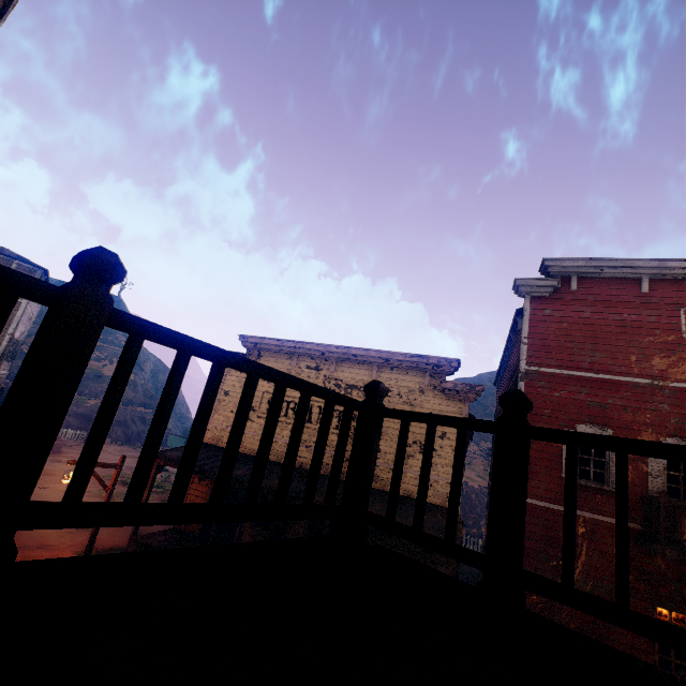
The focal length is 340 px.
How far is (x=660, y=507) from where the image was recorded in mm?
8156

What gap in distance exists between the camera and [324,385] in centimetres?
1321

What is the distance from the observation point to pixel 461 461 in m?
2.05

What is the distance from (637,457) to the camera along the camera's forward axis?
9547mm

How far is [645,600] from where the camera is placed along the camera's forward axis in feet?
28.1

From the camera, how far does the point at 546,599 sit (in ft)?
30.2

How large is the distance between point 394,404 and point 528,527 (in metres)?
5.21

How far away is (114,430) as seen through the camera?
118ft

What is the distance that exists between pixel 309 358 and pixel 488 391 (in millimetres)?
50700

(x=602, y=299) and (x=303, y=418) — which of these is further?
(x=602, y=299)

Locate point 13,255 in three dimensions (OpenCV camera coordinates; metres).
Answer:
(-18.54, -4.91, 19.30)

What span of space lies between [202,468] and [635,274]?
601 inches

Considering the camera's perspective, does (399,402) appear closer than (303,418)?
No

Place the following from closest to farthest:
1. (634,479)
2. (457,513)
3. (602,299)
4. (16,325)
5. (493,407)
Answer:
(457,513) < (634,479) < (602,299) < (16,325) < (493,407)

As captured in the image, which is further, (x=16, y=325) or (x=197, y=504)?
(x=16, y=325)

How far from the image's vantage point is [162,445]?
41531 mm

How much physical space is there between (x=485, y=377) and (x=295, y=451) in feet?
213

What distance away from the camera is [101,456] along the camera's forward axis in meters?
28.2

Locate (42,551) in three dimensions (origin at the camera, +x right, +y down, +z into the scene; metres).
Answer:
(-9.92, 6.88, 11.32)

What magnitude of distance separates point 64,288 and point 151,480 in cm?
1341

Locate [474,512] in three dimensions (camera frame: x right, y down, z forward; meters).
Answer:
(10.96, 14.18, 28.62)

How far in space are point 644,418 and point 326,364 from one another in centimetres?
1005

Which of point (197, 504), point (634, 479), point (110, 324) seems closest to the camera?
point (110, 324)
